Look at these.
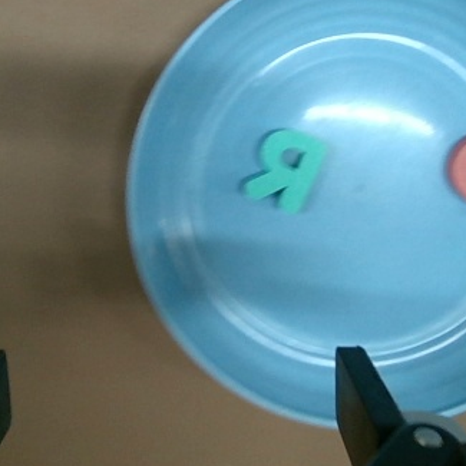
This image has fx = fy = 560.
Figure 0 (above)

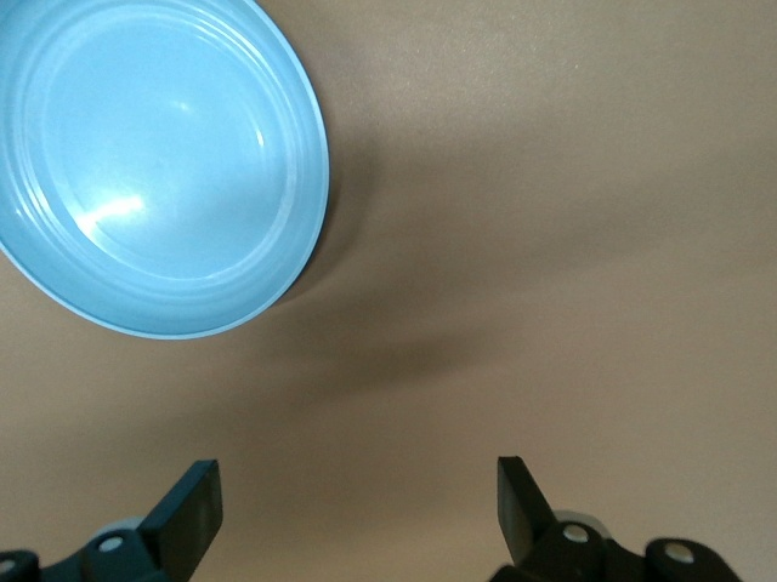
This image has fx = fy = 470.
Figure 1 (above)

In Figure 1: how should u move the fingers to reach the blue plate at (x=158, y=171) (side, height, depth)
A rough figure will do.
Travel 118mm left, 115mm up and 112mm forward.
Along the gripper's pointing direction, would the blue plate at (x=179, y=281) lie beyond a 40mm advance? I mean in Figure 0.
yes
